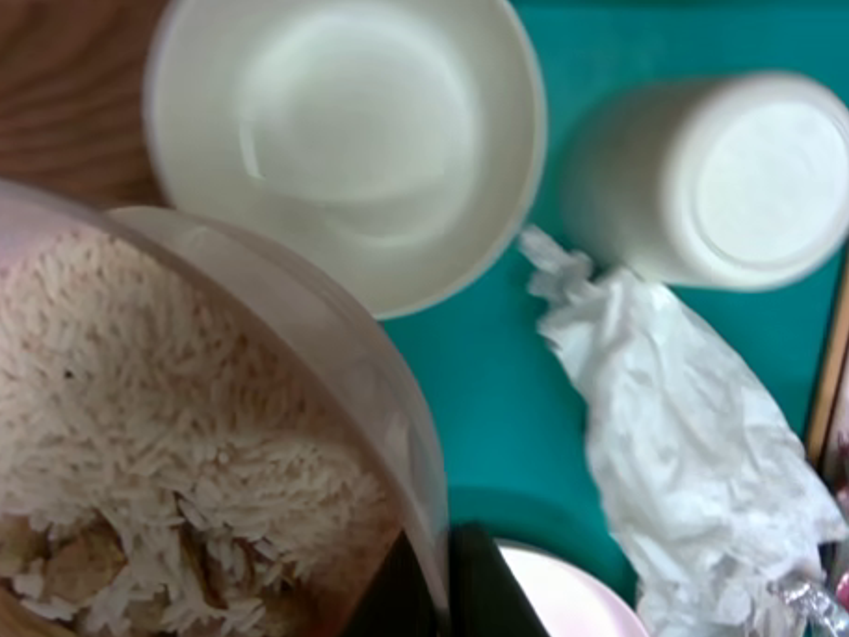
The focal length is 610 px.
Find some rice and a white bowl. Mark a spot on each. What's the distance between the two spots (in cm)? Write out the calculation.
Rice: at (116, 413), depth ~ 11.3 cm
White bowl: at (346, 114), depth ~ 22.4 cm
Difference in the image plane ~ 9.9 cm
Depth difference = 22.4 - 11.3 = 11.1 cm
Straight-line distance = sqrt(difference in the image plane**2 + depth difference**2) = sqrt(9.9**2 + 11.1**2) = 14.9 cm
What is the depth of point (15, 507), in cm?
11.4
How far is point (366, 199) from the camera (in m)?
0.23
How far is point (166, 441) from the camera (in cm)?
11.4
